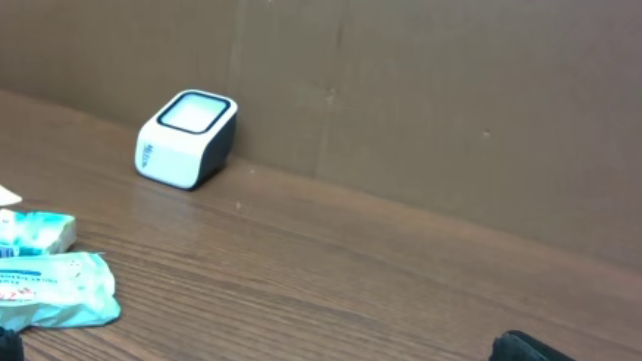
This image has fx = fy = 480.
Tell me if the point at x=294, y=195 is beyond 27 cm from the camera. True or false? True.
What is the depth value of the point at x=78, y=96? 75.3 cm.
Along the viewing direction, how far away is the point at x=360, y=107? 60.9 cm.
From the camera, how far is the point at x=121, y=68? 70.8 cm.
